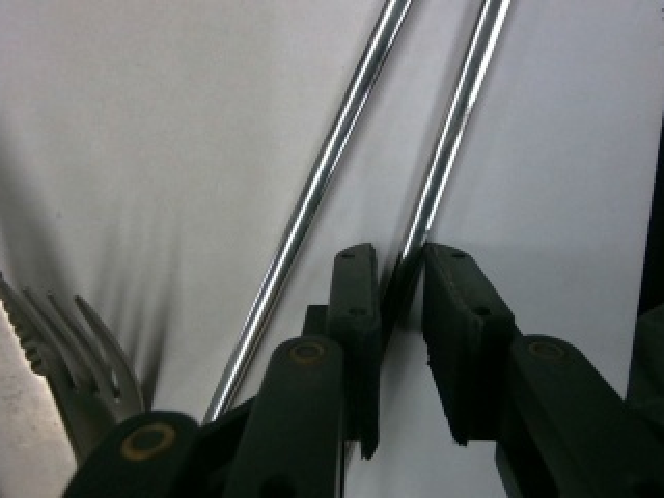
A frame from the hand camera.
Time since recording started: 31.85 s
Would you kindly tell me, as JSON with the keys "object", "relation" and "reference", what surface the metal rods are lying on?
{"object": "metal rods", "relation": "on", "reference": "white surface"}
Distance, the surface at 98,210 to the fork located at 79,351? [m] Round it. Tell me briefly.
Somewhere around 0.04 m.
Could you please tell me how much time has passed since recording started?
31.85 s
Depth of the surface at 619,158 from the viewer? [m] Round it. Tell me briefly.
Roughly 0.10 m from the viewpoint.
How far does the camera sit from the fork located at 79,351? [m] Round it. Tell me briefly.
That's 0.12 m.
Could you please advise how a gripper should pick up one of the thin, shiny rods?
Pinch it gently across its width.
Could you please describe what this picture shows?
A dark two-fingered gripper reaches over a white surface with two shiny metal rods on it, and the prongs of a fork are visible at the lower left.
